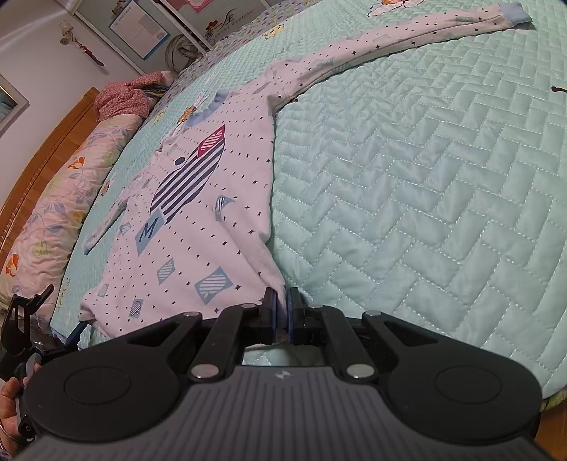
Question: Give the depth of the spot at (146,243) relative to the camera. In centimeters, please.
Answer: ~33 centimeters

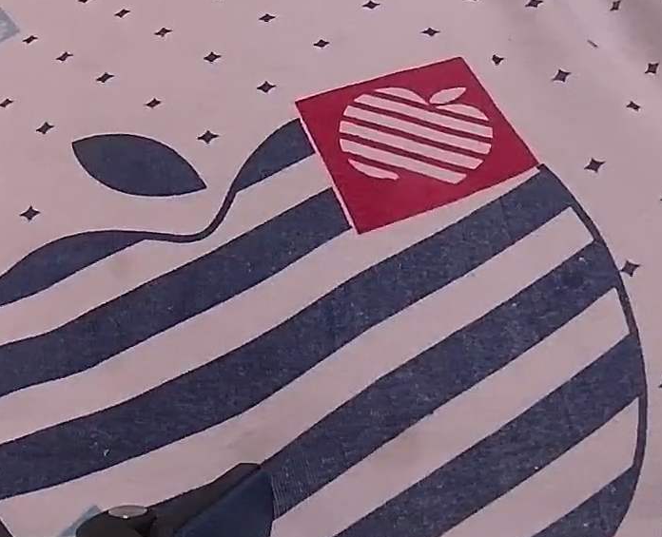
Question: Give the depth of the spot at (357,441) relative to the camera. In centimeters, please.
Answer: ~15 centimeters

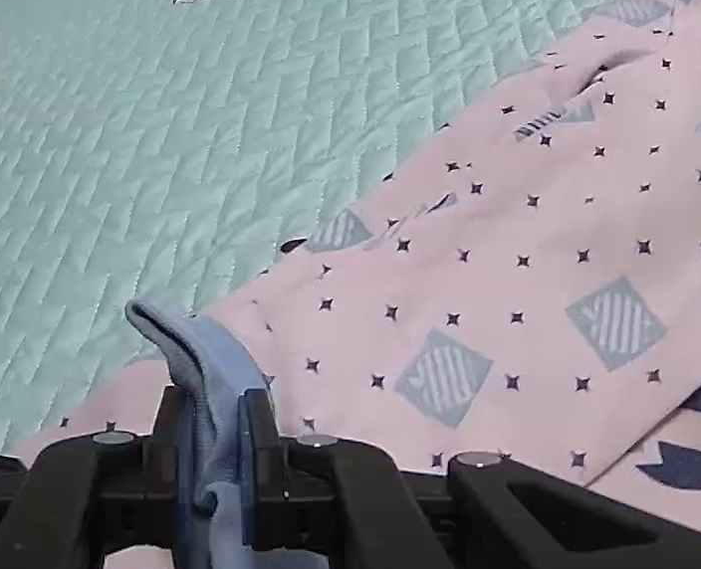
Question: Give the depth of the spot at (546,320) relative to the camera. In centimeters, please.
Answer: ~21 centimeters

